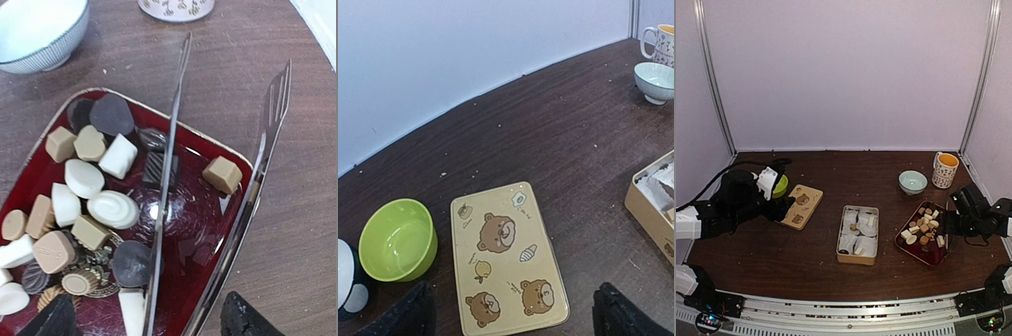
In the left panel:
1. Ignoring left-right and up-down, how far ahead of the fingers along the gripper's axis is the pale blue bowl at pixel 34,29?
19.6 centimeters
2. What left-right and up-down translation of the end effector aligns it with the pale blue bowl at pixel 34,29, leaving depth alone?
Left by 11.8 centimeters; up by 14.1 centimeters
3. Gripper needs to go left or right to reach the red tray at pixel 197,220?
Right
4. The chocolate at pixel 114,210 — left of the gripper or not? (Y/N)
Y
